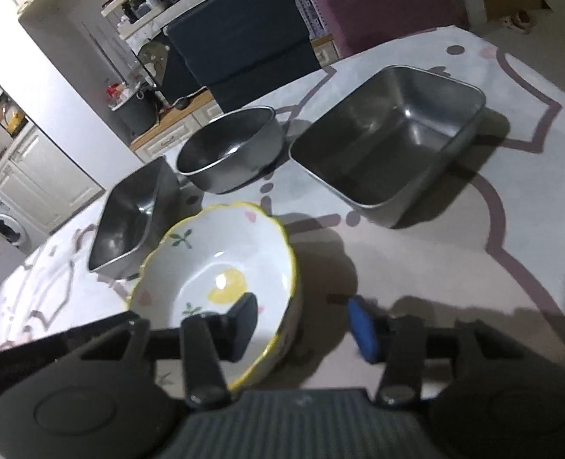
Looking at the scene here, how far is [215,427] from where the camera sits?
50 mm

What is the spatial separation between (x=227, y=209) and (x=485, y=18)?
8.008 ft

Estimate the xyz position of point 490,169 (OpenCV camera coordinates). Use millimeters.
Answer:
(161, -47, 209)

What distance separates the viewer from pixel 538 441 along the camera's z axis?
34 mm

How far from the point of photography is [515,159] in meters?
0.201

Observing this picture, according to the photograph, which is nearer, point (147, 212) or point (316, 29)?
point (147, 212)

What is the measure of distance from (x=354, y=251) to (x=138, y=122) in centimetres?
213.1

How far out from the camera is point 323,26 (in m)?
1.634

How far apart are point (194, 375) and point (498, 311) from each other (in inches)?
6.93

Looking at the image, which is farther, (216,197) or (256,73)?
(256,73)

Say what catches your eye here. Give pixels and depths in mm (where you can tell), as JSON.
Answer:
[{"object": "large steel rectangular tray", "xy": [394, 140], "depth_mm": 270}, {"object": "round steel bowl", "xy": [229, 149]}, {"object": "small steel tray", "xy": [129, 220], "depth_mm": 384}]

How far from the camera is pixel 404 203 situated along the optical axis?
0.198 metres

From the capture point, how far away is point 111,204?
1.218 feet

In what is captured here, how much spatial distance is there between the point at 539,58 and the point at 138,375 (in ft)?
6.948

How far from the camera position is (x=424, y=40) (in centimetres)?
34.1

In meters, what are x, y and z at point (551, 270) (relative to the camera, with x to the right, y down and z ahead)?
(0.169, 0.026, 0.150)

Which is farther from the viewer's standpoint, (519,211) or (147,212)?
(147,212)

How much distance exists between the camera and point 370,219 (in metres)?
0.213
